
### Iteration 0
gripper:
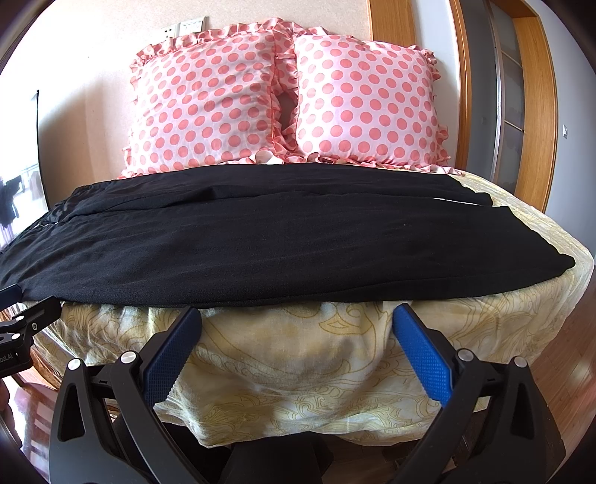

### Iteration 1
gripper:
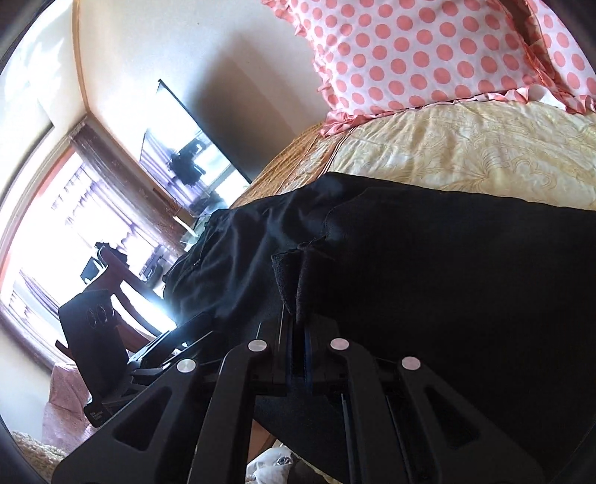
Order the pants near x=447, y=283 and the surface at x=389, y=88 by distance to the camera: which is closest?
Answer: The pants near x=447, y=283
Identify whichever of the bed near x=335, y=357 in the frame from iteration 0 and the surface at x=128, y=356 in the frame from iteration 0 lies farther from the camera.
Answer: The bed near x=335, y=357 in the frame from iteration 0
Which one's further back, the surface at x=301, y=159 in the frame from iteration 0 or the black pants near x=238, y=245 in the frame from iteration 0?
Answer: The surface at x=301, y=159 in the frame from iteration 0
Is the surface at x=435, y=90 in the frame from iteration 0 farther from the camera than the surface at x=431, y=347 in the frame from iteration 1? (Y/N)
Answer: Y
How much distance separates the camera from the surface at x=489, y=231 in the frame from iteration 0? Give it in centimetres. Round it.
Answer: 19 cm
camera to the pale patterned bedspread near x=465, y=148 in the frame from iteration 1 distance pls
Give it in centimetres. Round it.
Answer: 19 cm
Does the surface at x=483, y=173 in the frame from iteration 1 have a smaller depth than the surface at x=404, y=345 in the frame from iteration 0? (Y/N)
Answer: N
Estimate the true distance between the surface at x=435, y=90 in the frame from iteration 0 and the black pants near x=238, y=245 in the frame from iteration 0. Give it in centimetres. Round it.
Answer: 82 cm
